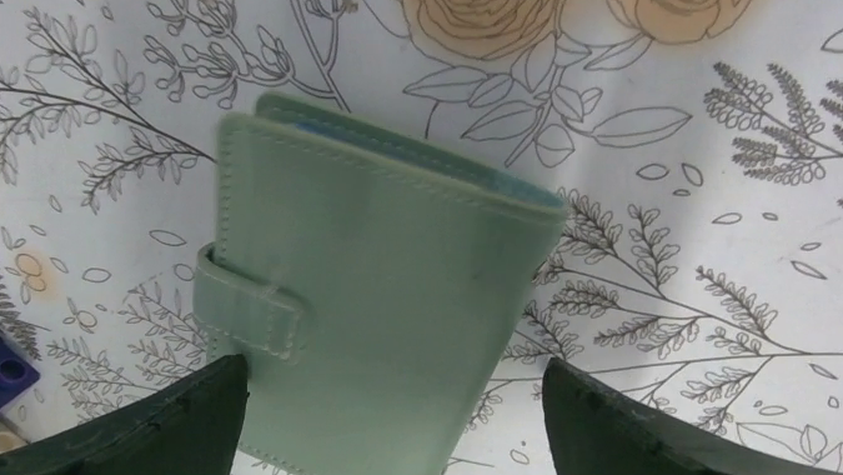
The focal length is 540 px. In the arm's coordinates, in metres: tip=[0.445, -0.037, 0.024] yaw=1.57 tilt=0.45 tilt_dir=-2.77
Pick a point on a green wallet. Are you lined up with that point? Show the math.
Green wallet: at (375, 255)
Where the gripper would land: (390, 367)
Offset right in the image ≈ -0.001 m
Offset up in the image ≈ 0.037 m
Image right, in the arm's axes = (cos(yaw), sin(yaw)) = (cos(1.57), sin(1.57)) = (0.001, 1.000)
Image up, in the arm's axes = (-sin(yaw), cos(yaw)) = (-1.000, 0.001)
Move = offset right × image right + offset up × image up = -0.001 × (0.001, 1.000) + 0.037 × (-1.000, 0.001) = (-0.037, -0.001) m
Target = tip + move = (0.445, -0.037) + (-0.037, -0.001) = (0.408, -0.038) m
Length of the move = √((-0.037)² + (-0.001)²) = 0.037 m
Lined up (within 0.02 m)? 0.037 ≥ 0.02, so no
